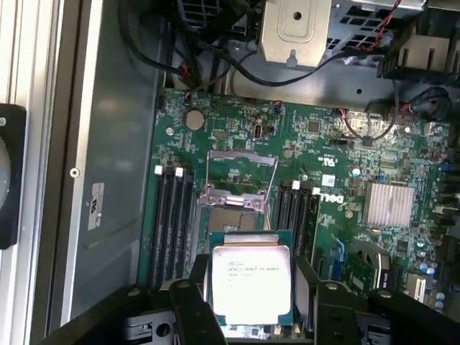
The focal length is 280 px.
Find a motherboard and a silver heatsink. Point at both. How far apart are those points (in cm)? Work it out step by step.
Motherboard: at (267, 164), depth ≈ 29.3 cm
Silver heatsink: at (389, 201), depth ≈ 28.4 cm
Gap in the image plane ≈ 12.8 cm
Depth gap = 29.3 − 28.4 = 0.9 cm
Total distance = √(gap in the image plane² + depth gap²) = √(12.8² + 0.9²) = 12.8 cm
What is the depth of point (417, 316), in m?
0.08
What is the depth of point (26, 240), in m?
0.32
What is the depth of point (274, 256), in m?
0.14
